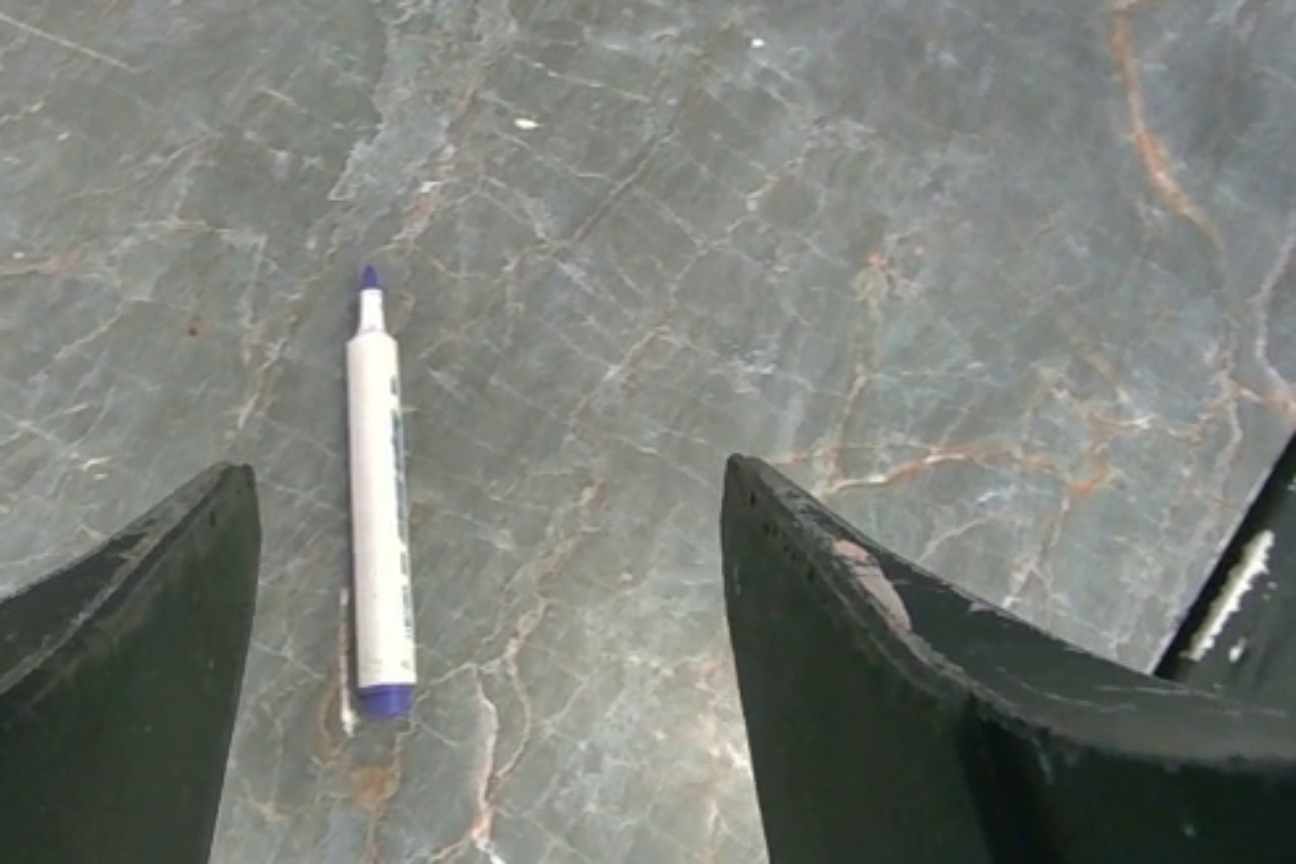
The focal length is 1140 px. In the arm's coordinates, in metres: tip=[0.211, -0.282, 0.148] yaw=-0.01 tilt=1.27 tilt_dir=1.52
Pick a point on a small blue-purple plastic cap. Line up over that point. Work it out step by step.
Small blue-purple plastic cap: at (388, 699)
Where the gripper would land: (426, 636)
Error right in the picture ≈ -0.009 m
Error up in the picture ≈ -0.015 m
Picture right, in the arm's axes = (cos(yaw), sin(yaw)) = (cos(-0.01), sin(-0.01)) = (1.000, -0.010)
Picture up, in the arm's axes = (-sin(yaw), cos(yaw)) = (0.010, 1.000)
Move = error right · picture right + error up · picture up = -0.009 · (1.000, -0.010) + (-0.015) · (0.010, 1.000) = (-0.009, -0.015) m
Goal = tip + move = (0.211, -0.282) + (-0.009, -0.015) = (0.202, -0.297) m
Length of the move = √((-0.009)² + (-0.015)²) = 0.017 m
Lined up already (within 0.02 m)? 0.017 < 0.02, so yes
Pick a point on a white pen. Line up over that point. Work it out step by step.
White pen: at (372, 354)
Where the gripper would land: (426, 636)
Error right in the picture ≈ -0.016 m
Error up in the picture ≈ 0.068 m
Picture right, in the arm's axes = (cos(yaw), sin(yaw)) = (cos(-0.01), sin(-0.01)) = (1.000, -0.010)
Picture up, in the arm's axes = (-sin(yaw), cos(yaw)) = (0.010, 1.000)
Move = error right · picture right + error up · picture up = -0.016 · (1.000, -0.010) + 0.068 · (0.010, 1.000) = (-0.015, 0.068) m
Goal = tip + move = (0.211, -0.282) + (-0.015, 0.068) = (0.196, -0.214) m
Length of the move = √((-0.015)² + 0.068²) = 0.070 m
Lined up already (within 0.02 m)? 0.070 ≥ 0.02, so no
